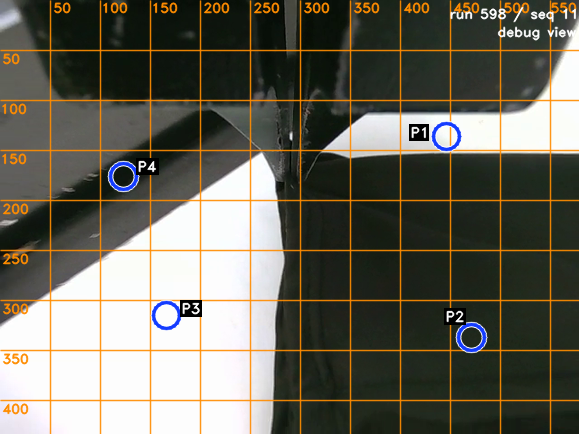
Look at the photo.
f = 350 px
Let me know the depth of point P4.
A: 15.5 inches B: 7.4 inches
B
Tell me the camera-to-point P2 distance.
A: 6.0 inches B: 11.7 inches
A
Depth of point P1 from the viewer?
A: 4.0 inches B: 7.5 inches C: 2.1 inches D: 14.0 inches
B
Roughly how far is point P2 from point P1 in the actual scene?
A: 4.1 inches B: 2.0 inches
A
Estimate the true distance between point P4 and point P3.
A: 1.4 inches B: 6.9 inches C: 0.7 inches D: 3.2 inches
D
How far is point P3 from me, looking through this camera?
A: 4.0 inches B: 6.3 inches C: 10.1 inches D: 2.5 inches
B
